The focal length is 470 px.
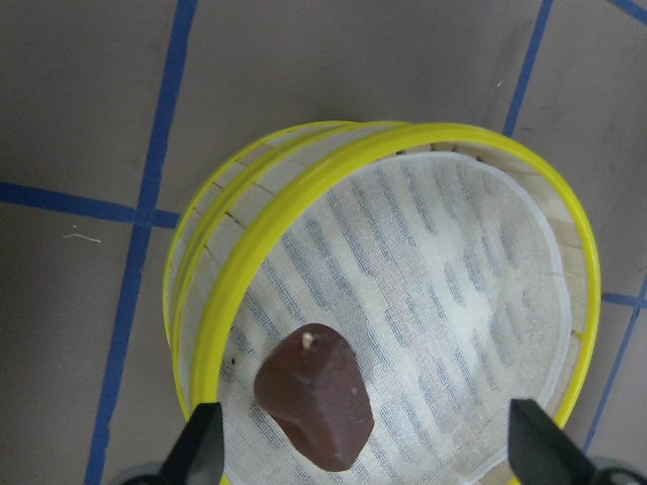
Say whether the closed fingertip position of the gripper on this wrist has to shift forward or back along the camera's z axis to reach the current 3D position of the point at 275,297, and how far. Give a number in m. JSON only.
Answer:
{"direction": "forward", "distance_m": 0.058}

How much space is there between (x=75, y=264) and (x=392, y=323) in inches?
7.04

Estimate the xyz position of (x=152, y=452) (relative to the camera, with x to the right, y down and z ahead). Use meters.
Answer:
(-0.115, 0.138, 0.306)

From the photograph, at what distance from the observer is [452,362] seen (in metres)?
0.274

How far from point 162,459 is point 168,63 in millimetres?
249

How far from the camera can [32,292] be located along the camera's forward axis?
256mm

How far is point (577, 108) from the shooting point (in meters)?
0.383

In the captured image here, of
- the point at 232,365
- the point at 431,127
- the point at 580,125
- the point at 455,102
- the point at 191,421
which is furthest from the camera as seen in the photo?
the point at 580,125

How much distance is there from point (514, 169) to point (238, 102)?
15.8cm

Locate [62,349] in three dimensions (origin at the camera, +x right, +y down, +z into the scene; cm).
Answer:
(-15.3, 6.2, 26.9)

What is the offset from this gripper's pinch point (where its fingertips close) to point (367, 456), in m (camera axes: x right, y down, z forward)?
(0.011, 0.064, 0.107)

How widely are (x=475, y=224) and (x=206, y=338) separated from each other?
0.156m

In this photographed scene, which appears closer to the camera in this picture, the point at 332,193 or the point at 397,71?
the point at 332,193

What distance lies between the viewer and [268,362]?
0.213 metres

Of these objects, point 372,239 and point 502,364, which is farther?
point 502,364

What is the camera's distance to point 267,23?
271 mm

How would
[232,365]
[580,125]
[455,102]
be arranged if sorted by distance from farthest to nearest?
[580,125] → [455,102] → [232,365]

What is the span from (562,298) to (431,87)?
163 millimetres

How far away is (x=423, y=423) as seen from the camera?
27.8cm

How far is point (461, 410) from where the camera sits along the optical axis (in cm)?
28.6

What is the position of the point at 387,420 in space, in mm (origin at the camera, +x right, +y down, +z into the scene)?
(34, 102, 266)

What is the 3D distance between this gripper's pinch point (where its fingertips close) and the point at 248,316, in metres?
0.077

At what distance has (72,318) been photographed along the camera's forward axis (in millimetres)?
267

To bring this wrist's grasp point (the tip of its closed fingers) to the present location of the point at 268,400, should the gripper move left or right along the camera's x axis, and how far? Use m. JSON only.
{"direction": "left", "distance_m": 0.038}

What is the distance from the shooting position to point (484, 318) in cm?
27.7

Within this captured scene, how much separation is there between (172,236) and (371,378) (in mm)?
141

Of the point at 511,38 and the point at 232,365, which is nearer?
the point at 232,365
